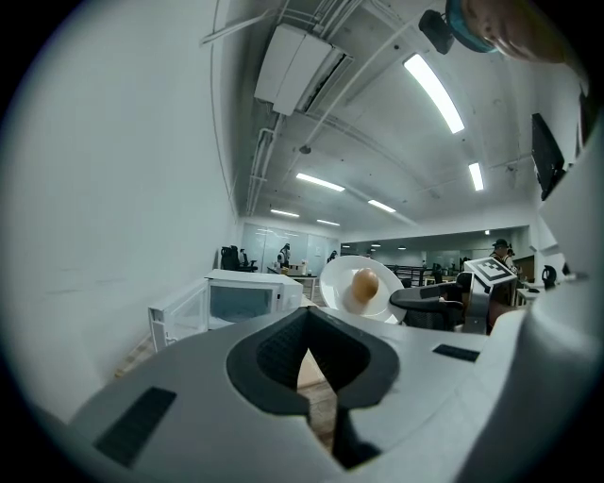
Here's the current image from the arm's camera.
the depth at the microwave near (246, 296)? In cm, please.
60 cm
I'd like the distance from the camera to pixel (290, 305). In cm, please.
62 cm
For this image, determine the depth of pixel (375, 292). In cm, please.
20 cm
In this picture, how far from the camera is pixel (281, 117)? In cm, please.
147 cm
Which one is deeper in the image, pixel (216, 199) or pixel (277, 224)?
pixel (277, 224)
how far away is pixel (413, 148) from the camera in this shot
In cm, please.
211 cm
